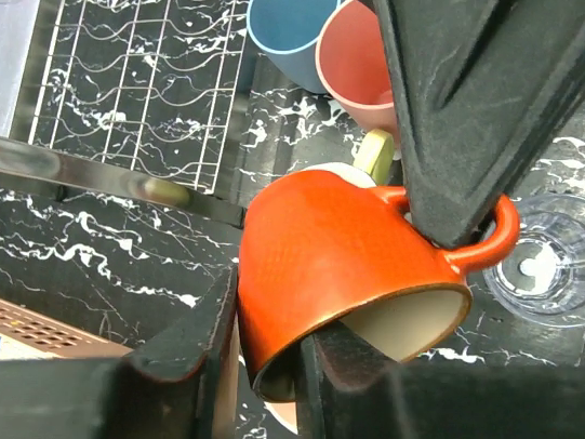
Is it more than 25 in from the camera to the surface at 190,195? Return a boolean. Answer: false
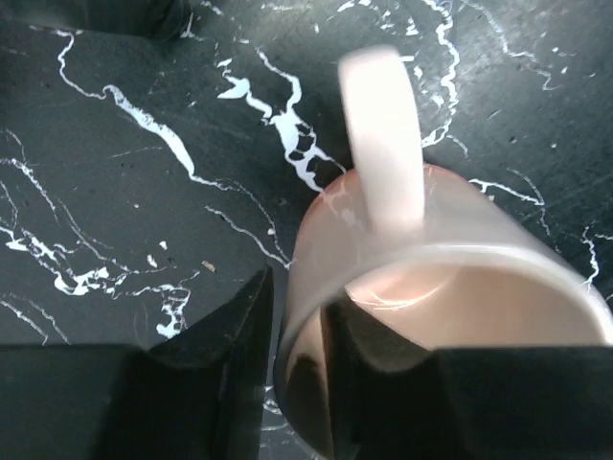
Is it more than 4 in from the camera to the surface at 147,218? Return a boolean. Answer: true
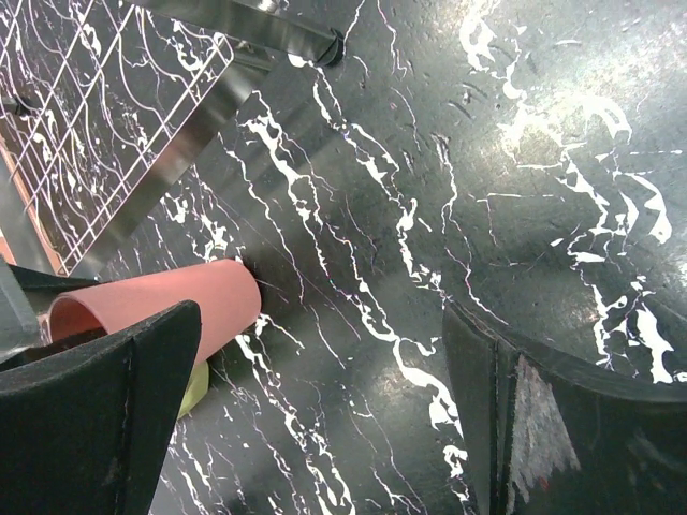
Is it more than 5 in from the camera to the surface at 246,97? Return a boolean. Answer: true
